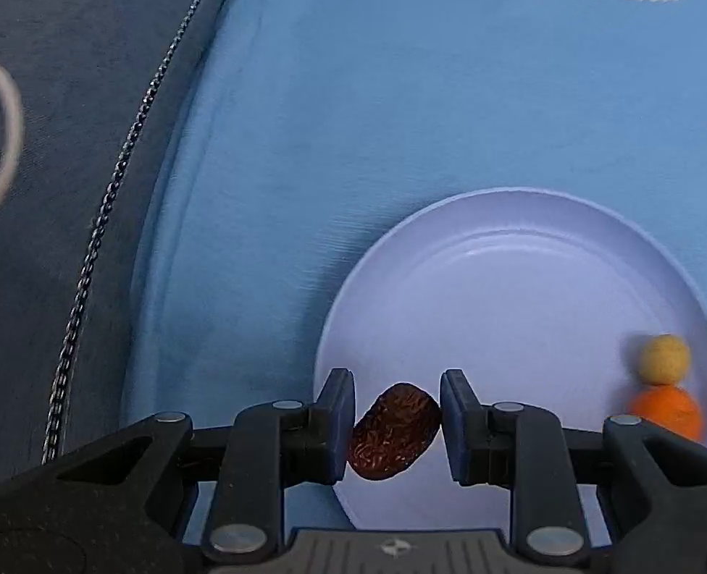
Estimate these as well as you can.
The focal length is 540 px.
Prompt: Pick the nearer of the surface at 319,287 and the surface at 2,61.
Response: The surface at 2,61 is the nearer one.

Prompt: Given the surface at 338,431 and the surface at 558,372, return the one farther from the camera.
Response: Looks like the surface at 558,372.

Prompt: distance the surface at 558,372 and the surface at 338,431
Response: Approximately 16.5 centimeters.

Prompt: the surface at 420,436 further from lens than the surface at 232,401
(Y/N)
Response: N

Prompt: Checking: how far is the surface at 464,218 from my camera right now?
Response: I'd estimate 25.2 centimeters.

